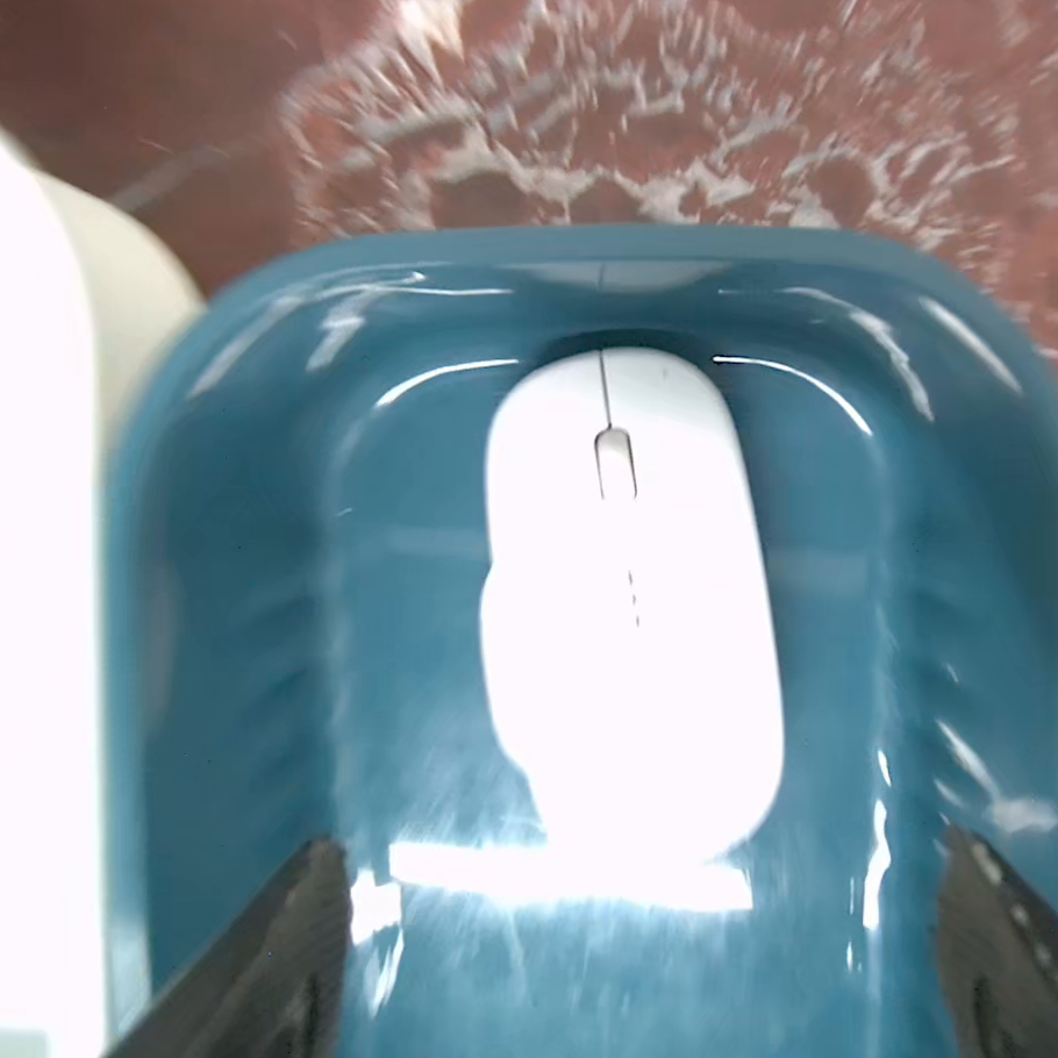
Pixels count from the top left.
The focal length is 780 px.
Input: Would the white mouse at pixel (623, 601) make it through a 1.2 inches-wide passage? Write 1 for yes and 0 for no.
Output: 0
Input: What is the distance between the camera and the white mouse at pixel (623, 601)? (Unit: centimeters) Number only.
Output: 17
